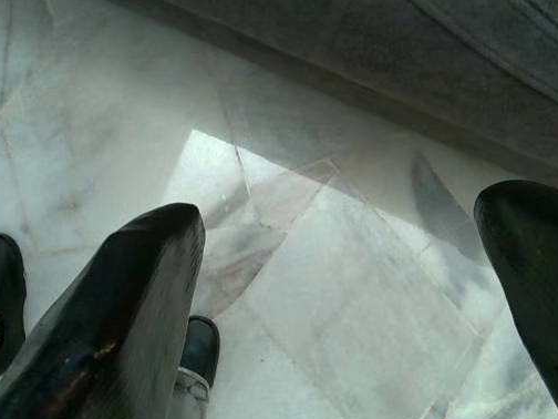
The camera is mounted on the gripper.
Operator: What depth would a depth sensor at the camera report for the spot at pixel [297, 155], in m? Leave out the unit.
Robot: 0.663
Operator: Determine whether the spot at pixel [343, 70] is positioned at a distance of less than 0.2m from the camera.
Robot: no
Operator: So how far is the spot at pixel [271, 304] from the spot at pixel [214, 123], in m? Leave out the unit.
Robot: 0.276
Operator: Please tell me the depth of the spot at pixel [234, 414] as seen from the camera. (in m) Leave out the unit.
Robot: 0.634
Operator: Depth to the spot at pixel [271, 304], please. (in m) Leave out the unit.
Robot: 0.648
